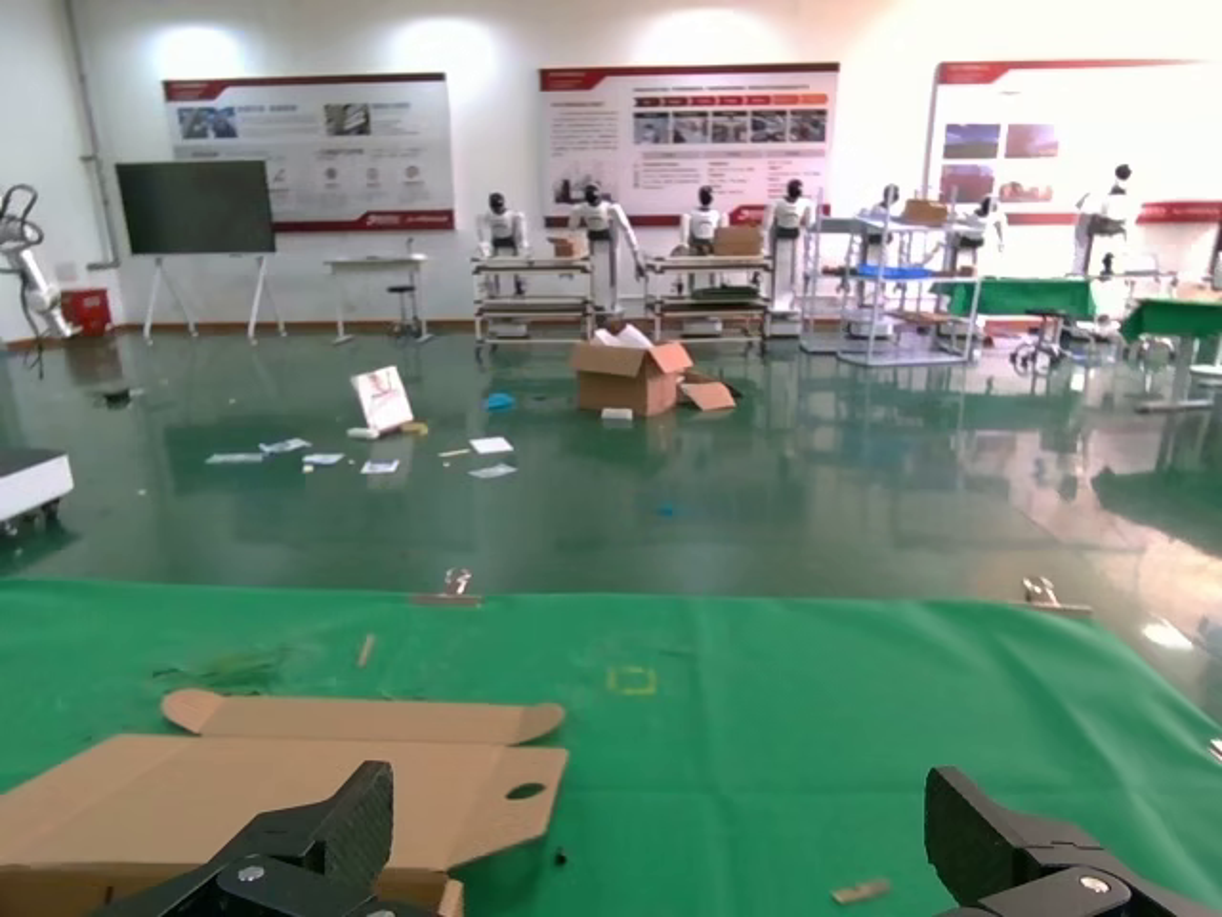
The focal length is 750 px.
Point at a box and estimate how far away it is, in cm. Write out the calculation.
Position in the image: (617, 377)
Opposite edges: (577, 379), (678, 379)
Span in pixels = 678 - 577 = 101 px
Actual span ≈ 59.2 cm
Distance = focal length × actual span / span in pixels = 750 × 59.2 / 101 = 439.6 cm
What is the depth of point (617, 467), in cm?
370.0
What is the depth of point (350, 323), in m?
6.940
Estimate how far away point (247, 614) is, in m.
0.722
